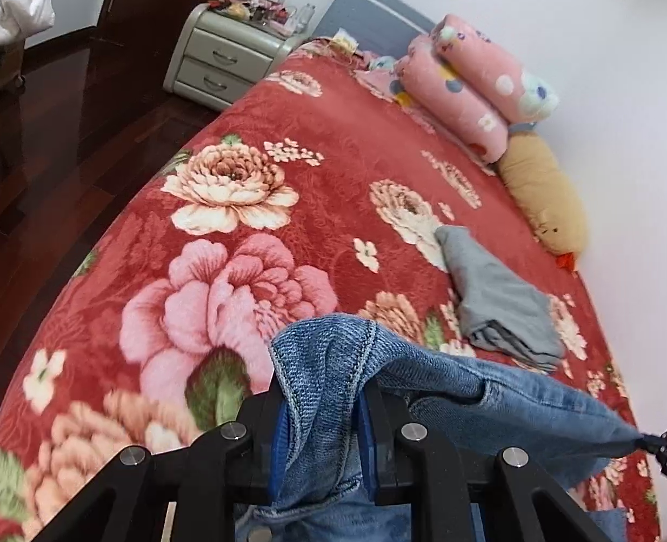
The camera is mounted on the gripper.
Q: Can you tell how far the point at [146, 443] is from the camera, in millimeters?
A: Roughly 177 mm from the viewpoint.
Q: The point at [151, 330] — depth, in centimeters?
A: I'd say 22.9 cm.
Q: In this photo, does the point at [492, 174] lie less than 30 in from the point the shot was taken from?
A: no
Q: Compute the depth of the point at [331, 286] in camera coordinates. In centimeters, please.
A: The camera is 36.5 cm from the point at [331, 286].
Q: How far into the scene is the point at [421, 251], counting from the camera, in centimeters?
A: 52.4 cm from the camera.
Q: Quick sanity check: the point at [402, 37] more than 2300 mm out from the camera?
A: no
